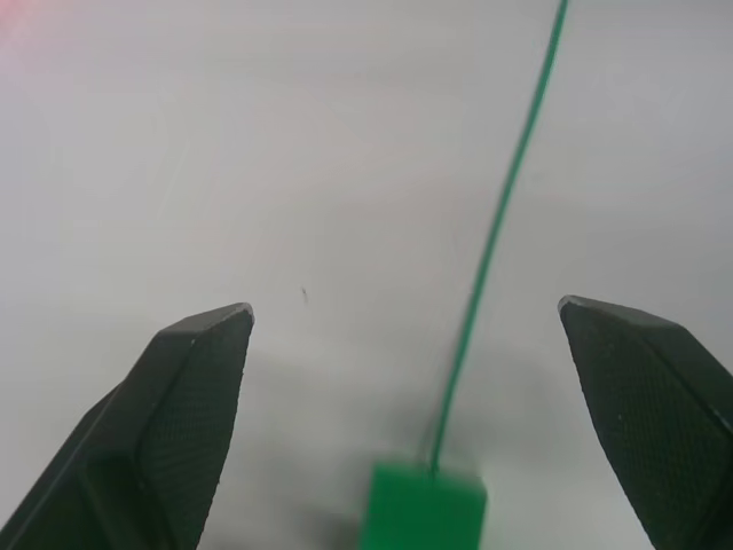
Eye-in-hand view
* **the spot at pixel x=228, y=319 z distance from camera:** 8.7 centimeters
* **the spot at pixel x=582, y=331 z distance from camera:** 9.2 centimeters
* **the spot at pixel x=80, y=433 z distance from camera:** 6.0 centimeters
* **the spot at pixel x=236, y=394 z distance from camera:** 9.1 centimeters
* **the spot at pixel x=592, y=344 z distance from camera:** 8.8 centimeters
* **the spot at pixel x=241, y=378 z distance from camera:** 9.4 centimeters
